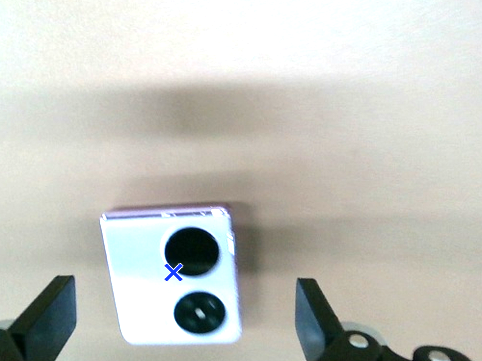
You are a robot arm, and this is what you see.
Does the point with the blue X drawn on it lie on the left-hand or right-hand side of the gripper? The point with the blue X drawn on it? left.
